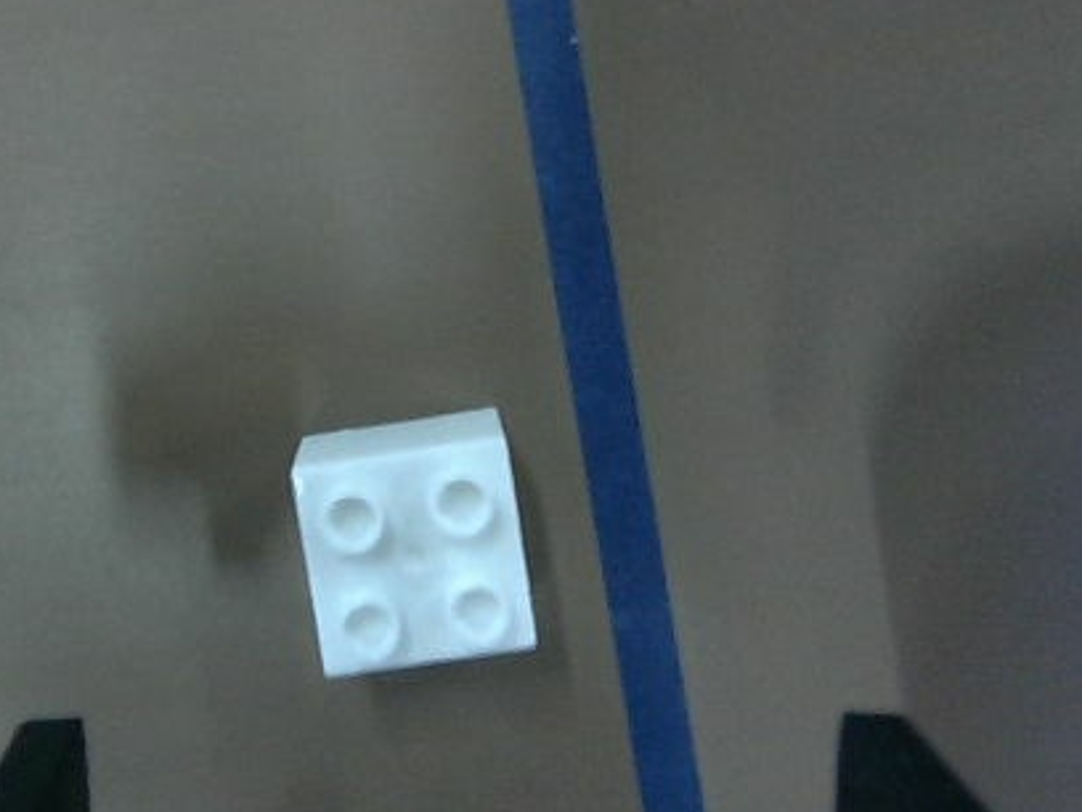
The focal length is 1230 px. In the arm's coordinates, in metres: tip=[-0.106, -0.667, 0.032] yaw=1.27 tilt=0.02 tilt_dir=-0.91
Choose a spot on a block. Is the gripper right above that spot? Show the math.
Block: at (404, 508)
Spot straight below the gripper: (459, 672)
Offset right in the picture ≈ -0.007 m
Offset up in the picture ≈ 0.023 m
Picture right, in the arm's axes = (cos(yaw), sin(yaw)) = (cos(1.27), sin(1.27)) = (0.296, 0.955)
Picture up, in the arm's axes = (-sin(yaw), cos(yaw)) = (-0.955, 0.296)
Move = offset right * picture right + offset up * picture up = -0.007 * (0.296, 0.955) + 0.023 * (-0.955, 0.296) = (-0.024, 0.000) m
Goal = tip + move = (-0.106, -0.667) + (-0.024, 0.000) = (-0.130, -0.667) m
Length of the move = sqrt((-0.024)^2 + 0.000^2) = 0.024 m
Lined up (within 0.02 m)? 0.024 >= 0.02, so no
